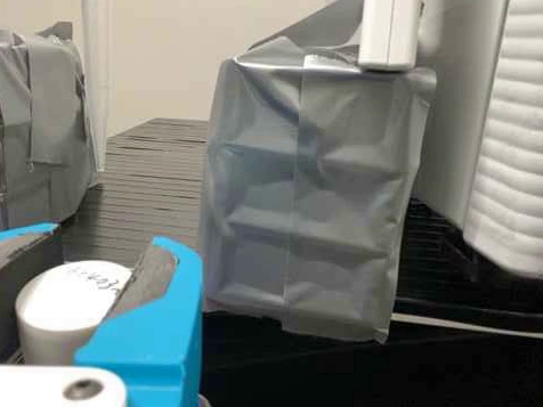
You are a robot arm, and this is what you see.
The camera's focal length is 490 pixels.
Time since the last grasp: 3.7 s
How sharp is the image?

Slightly soft and grainy

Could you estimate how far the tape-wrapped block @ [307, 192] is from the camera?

About 210 mm.

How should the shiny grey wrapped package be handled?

Grip it gently but firmly so the wrapping doesn't tear or slip.

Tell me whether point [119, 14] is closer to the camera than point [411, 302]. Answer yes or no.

no

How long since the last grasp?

It has been 3.7 seconds since the last grasp.

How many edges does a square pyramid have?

Eight edges

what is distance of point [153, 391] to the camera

It's 69 mm away.

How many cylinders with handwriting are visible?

There is one cylinder with handwriting on it.

